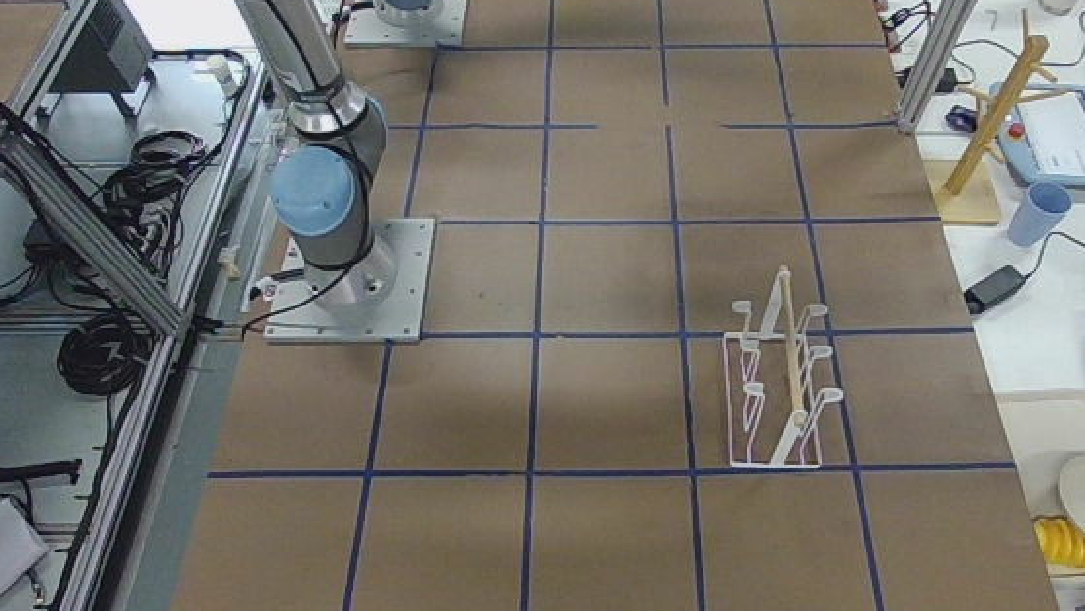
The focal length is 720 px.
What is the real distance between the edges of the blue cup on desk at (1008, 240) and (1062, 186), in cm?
12.5
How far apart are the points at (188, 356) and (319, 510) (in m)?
1.28
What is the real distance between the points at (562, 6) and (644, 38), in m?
0.21
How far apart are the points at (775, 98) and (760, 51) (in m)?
0.14
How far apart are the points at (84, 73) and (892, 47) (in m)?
2.34
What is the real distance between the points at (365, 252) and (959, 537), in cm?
97.3
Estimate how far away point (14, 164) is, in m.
1.43
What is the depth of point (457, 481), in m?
1.06
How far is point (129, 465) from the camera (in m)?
1.79
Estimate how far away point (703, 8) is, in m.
1.61
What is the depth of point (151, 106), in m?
2.42
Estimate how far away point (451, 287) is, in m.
1.23
